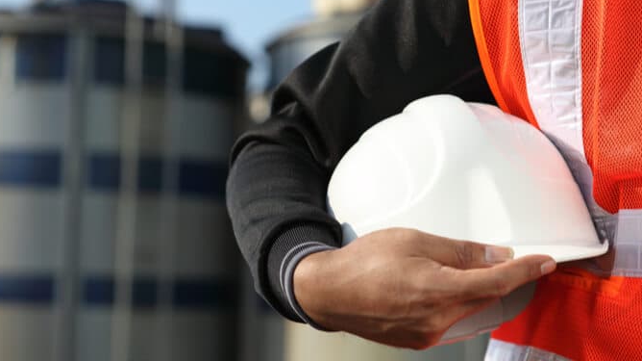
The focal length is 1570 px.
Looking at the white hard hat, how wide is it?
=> approximately 0.7 ft
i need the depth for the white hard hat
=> approximately 4.1 ft
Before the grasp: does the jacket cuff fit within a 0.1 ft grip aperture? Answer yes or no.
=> no
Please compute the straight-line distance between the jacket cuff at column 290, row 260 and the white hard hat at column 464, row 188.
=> approximately 0.5 ft
